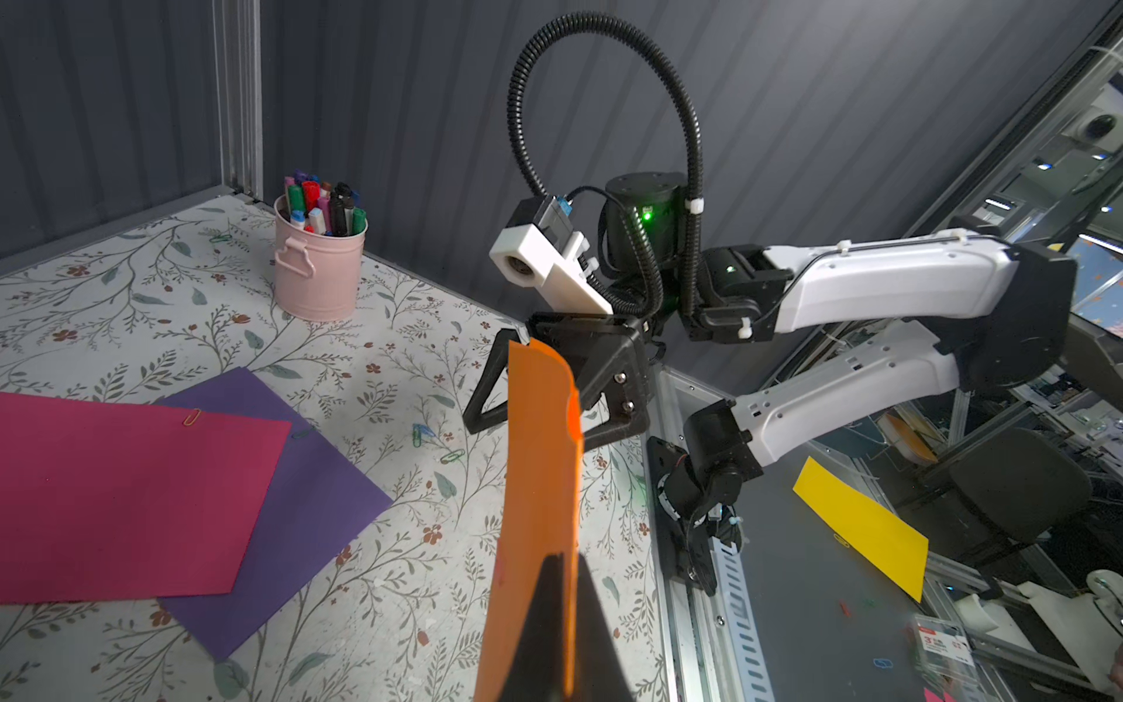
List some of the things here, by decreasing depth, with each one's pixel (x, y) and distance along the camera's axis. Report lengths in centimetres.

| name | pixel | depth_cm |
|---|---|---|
| yellow paper sheet | [891, 544] | 64.9 |
| clear plastic box | [941, 651] | 50.2 |
| pink metal bucket | [317, 276] | 45.8 |
| marker pen | [338, 225] | 44.8 |
| purple paper sheet | [316, 501] | 35.2 |

